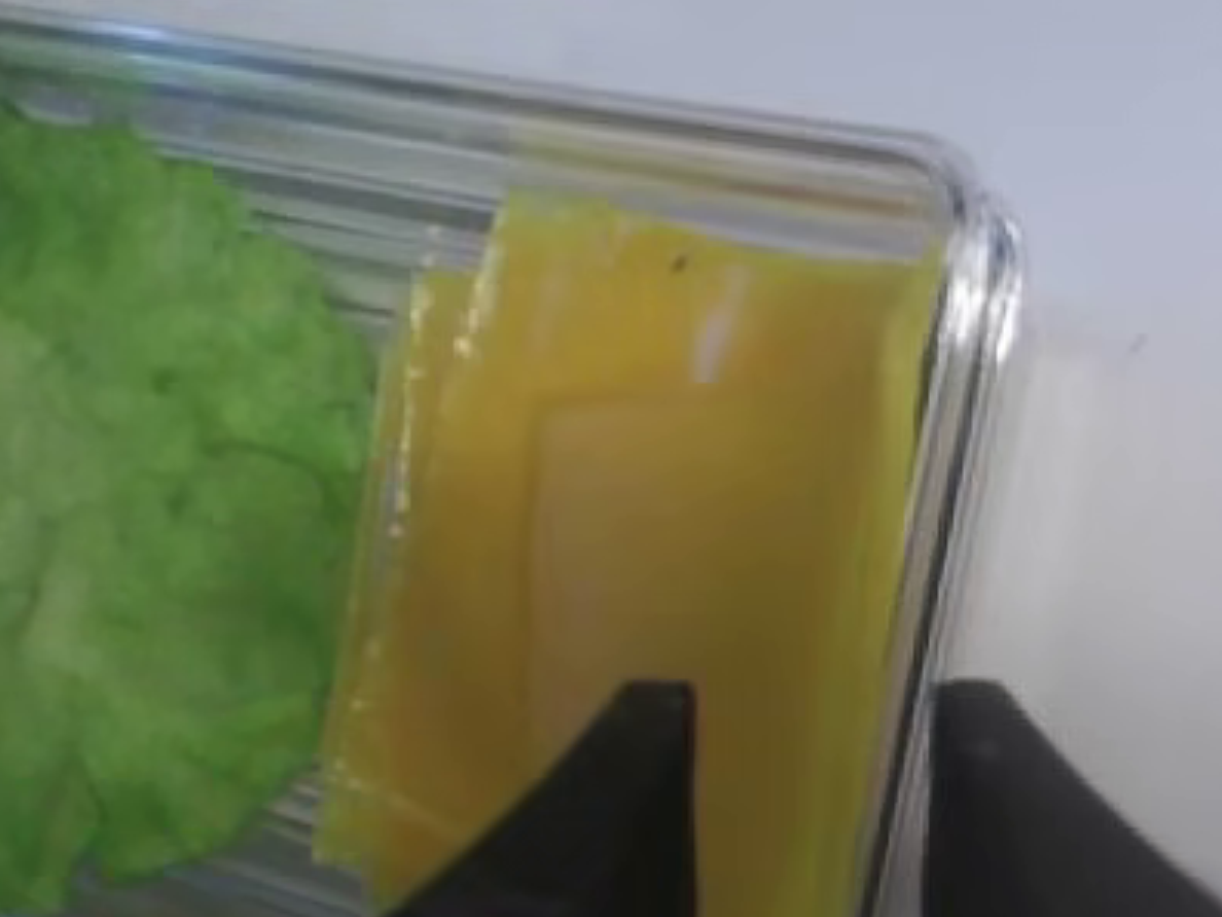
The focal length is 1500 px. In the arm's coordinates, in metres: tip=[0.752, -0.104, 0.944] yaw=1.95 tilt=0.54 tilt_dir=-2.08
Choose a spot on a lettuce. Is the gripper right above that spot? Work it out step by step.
Lettuce: at (97, 393)
Where the gripper would land: (1051, 683)
Offset right in the picture ≈ -0.136 m
Offset up in the picture ≈ 0.041 m
Picture right, in the arm's axes = (cos(yaw), sin(yaw)) = (cos(1.95), sin(1.95)) = (-0.370, 0.929)
Picture up, in the arm's axes = (-sin(yaw), cos(yaw)) = (-0.929, -0.370)
Move = offset right * picture right + offset up * picture up = -0.136 * (-0.370, 0.929) + 0.041 * (-0.929, -0.370) = (0.012, -0.142) m
New position = tip + move = (0.752, -0.104) + (0.012, -0.142) = (0.764, -0.246) m
Distance to move = sqrt(0.012^2 + (-0.142)^2) = 0.143 m
Lined up (within 0.02 m)? 0.143 >= 0.02, so no
